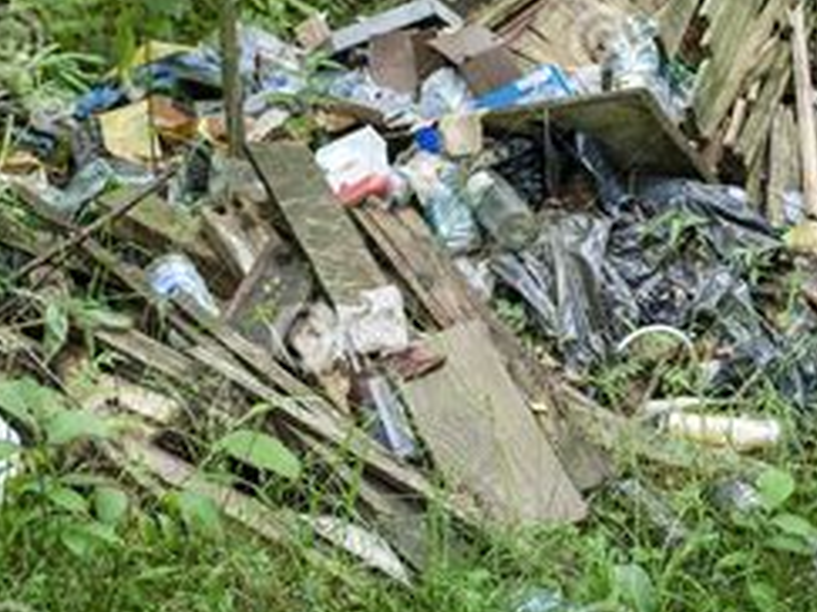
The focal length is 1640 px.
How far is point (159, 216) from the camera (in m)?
4.984
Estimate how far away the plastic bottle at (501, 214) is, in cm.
532.4
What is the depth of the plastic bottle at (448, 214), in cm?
535.2
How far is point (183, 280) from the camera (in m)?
4.801
